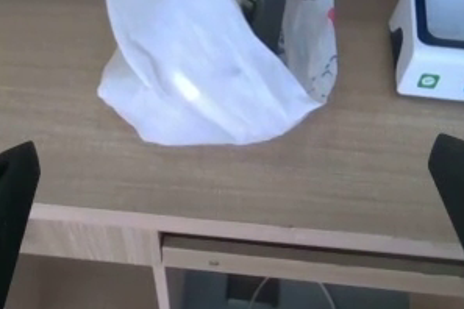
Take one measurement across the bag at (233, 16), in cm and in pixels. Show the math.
Actual size ≈ 21.2 cm
Opposite edges: (110, 16), (333, 16)
Apparent size = 333 - 110 = 223 px
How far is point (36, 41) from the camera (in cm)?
55.1
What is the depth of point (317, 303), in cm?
109.8
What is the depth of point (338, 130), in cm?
48.6
